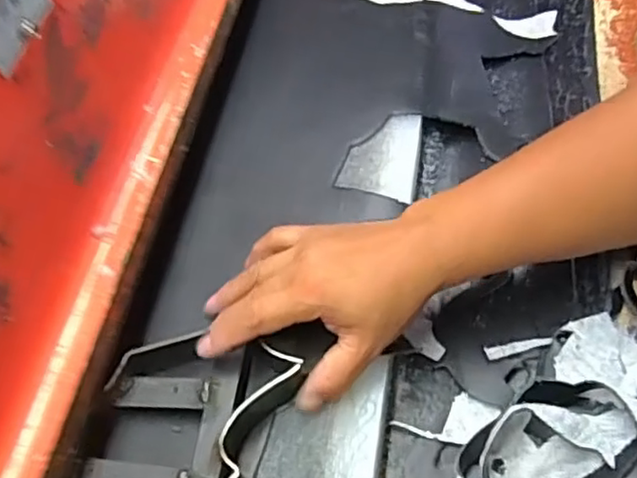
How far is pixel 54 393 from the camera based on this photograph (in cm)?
37.1

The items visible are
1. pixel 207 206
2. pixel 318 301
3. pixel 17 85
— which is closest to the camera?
pixel 17 85

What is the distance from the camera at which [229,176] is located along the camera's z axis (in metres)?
0.534

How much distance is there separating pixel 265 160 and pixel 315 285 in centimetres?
18.0

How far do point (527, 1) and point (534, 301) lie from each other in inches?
13.14

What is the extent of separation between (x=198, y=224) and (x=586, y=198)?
286 millimetres

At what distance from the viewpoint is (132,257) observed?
43.1cm

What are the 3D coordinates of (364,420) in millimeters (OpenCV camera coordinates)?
(29, 112, 407)

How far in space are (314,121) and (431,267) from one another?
213mm

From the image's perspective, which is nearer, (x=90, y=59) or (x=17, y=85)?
(x=17, y=85)

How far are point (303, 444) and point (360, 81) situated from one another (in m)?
0.318

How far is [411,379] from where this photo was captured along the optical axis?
0.454 metres

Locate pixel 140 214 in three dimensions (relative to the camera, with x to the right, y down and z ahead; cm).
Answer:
(-11.8, -1.6, 43.8)

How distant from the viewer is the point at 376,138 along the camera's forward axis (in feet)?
1.757

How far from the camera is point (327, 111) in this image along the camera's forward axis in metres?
0.559

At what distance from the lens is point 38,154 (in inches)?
14.37

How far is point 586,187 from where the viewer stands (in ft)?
1.270

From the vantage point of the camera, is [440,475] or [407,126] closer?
[440,475]

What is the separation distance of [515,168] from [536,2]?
30.5 cm

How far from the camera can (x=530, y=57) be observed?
595mm

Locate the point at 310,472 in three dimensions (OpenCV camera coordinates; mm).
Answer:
(-5, 139, 395)

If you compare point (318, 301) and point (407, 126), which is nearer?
point (318, 301)

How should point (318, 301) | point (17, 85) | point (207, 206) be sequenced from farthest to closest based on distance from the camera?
point (207, 206) → point (318, 301) → point (17, 85)
